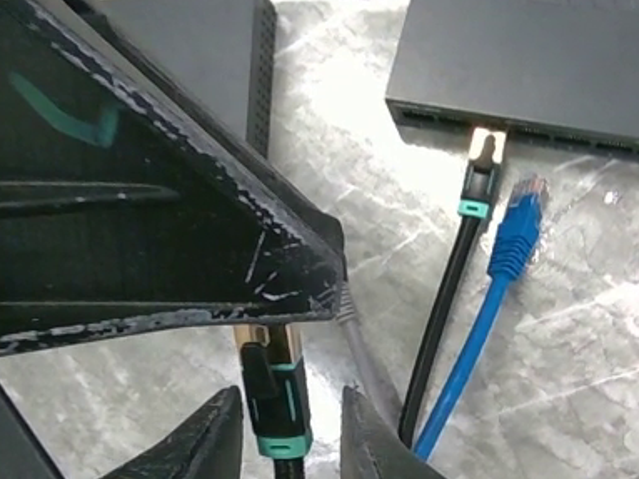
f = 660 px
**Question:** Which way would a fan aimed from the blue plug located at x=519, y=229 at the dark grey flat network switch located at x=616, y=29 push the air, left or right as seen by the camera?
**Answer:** Right.

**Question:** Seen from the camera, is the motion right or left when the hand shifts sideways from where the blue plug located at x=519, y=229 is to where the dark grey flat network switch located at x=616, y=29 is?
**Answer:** Right.

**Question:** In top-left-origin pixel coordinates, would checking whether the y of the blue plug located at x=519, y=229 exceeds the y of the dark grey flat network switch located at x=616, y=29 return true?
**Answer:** Yes.

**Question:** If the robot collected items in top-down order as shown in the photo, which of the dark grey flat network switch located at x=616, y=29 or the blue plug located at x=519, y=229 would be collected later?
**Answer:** The blue plug.

